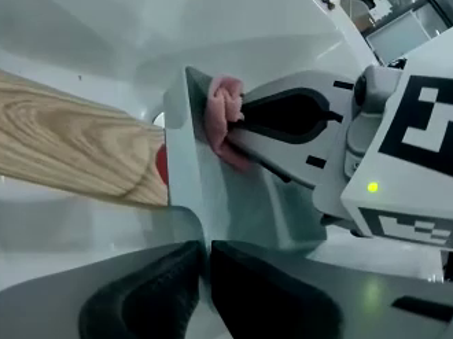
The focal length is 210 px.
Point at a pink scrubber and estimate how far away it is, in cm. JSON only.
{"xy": [224, 94], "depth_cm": 16.6}
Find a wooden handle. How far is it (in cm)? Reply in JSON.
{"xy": [81, 135], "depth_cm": 6.9}
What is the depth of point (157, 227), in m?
0.17
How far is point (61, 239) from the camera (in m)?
0.12
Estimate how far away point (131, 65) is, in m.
0.19
